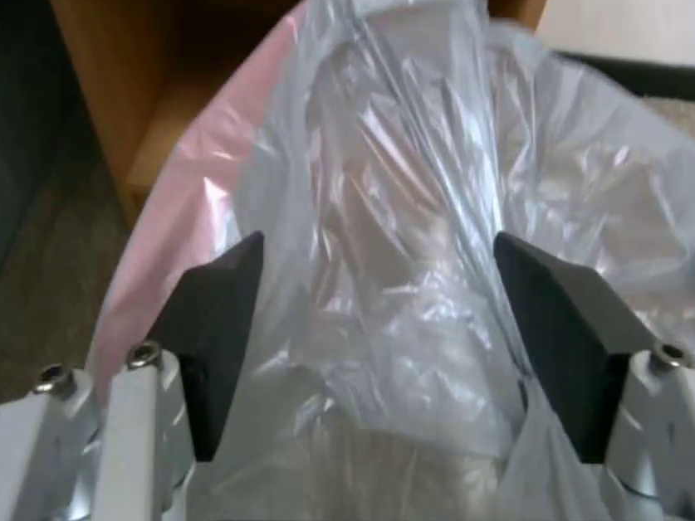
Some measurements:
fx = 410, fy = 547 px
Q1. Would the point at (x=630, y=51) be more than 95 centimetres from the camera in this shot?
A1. no

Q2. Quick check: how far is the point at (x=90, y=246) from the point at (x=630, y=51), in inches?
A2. 33.7 inches

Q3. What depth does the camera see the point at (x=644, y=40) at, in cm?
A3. 67.5 centimetres

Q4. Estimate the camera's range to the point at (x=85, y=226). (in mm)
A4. 469 millimetres

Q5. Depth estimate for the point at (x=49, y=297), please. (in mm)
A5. 426 millimetres

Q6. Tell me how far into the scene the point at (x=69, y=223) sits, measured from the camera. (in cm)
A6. 46.7 centimetres

